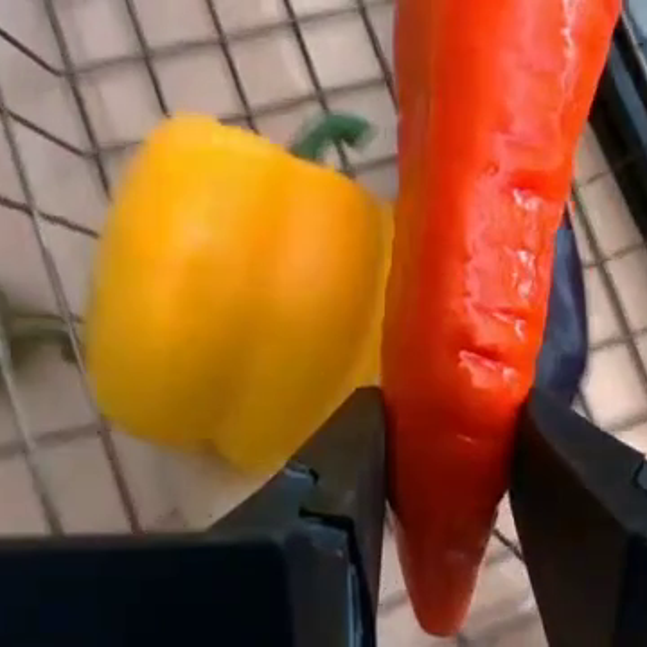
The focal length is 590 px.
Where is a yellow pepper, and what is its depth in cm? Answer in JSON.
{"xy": [234, 313], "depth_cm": 11.6}
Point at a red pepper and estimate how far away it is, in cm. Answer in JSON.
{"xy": [498, 56], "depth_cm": 8.5}
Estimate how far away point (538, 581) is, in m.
0.086
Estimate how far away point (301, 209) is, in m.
0.121
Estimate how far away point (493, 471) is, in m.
0.091
